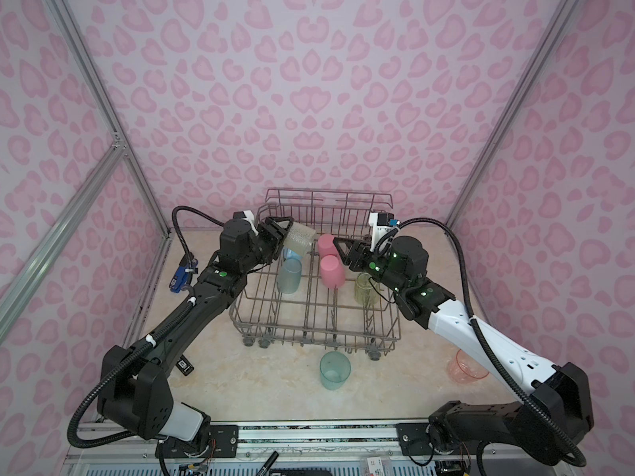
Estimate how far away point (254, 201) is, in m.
1.164
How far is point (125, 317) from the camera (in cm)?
99.2
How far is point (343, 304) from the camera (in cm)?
100.2
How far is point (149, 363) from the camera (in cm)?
42.6
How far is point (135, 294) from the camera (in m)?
1.060
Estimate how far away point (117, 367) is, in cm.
40.2
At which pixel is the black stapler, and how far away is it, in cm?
(184, 365), 84.3 cm
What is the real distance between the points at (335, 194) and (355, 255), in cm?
53.6
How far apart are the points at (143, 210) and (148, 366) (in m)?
0.840
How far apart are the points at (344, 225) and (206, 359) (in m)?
0.666
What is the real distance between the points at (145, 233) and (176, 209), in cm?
54.5
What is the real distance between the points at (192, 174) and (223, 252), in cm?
58.0
